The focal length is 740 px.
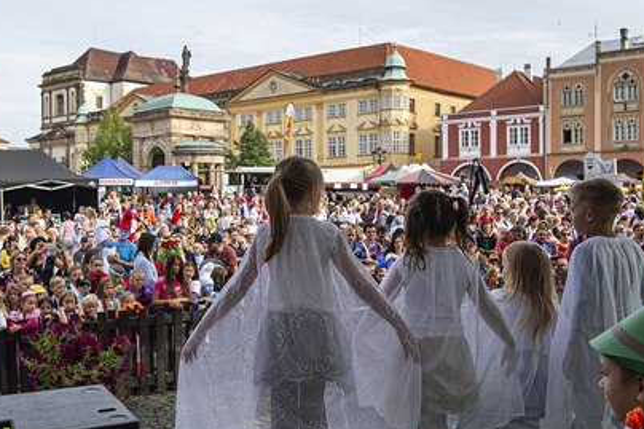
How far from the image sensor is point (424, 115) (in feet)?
234

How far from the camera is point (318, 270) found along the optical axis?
363cm

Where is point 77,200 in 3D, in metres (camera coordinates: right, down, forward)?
(-7.27, -0.42, 22.09)

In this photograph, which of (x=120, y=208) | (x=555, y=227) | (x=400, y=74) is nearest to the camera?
(x=555, y=227)

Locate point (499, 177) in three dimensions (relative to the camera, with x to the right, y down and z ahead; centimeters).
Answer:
(1390, -285, 5799)

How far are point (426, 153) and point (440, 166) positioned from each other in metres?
6.42

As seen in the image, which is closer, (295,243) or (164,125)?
(295,243)

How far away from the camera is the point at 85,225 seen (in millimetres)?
17623

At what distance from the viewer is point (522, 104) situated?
57.9 metres

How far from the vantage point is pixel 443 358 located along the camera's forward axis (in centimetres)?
399

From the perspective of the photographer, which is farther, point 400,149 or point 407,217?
point 400,149

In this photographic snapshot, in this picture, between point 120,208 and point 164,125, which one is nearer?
point 120,208

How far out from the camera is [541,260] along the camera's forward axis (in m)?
4.38

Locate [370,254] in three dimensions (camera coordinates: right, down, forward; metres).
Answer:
(0.85, 0.70, 12.88)

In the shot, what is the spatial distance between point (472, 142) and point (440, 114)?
545 inches

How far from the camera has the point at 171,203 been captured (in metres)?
28.2

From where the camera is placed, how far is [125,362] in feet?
25.1

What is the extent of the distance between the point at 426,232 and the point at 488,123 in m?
56.8

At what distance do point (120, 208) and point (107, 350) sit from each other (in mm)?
18137

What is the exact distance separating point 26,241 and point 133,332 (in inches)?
279

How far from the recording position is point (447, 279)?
4.00 m

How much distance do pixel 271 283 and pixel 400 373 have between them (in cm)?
87

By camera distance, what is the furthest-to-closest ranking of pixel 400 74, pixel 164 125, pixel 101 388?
pixel 400 74 → pixel 164 125 → pixel 101 388
